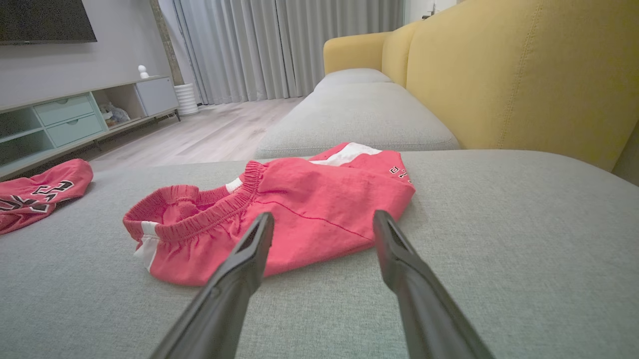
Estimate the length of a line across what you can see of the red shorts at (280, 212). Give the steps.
Real size ≈ 28.8 cm
Edge pixels: (134, 253), (408, 177)
Size in pixels = √((408 − 134)² + (253 − 177)²) = 284 px
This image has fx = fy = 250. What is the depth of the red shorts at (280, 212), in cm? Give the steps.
Depth = focal length × real size / size in pixels = 250 × 28.8 / 284 = 25.4 cm
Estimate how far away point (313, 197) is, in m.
0.241
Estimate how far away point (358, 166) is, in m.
0.311
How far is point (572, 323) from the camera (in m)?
0.158
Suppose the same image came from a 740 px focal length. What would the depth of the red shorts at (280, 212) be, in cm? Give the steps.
Depth = focal length × real size / size in pixels = 740 × 28.8 / 284 = 75.0 cm
